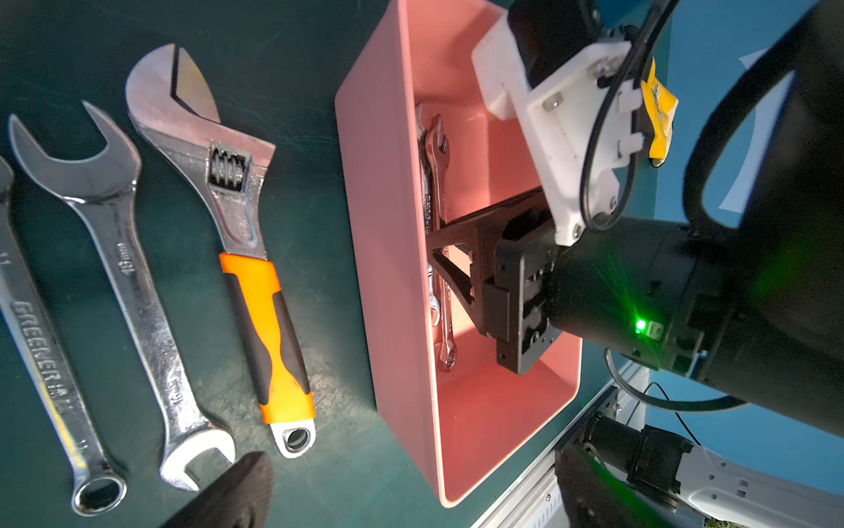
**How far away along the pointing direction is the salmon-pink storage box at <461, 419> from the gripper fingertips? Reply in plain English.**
Ignoring sideways offset, the salmon-pink storage box at <461, 419> is ahead of the fingertips along the gripper's axis by 0.093 m.

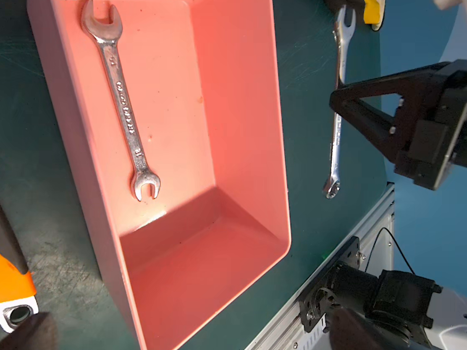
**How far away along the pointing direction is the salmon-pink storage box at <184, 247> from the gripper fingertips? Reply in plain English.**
Ignoring sideways offset, the salmon-pink storage box at <184, 247> is ahead of the fingertips along the gripper's axis by 0.143 m.

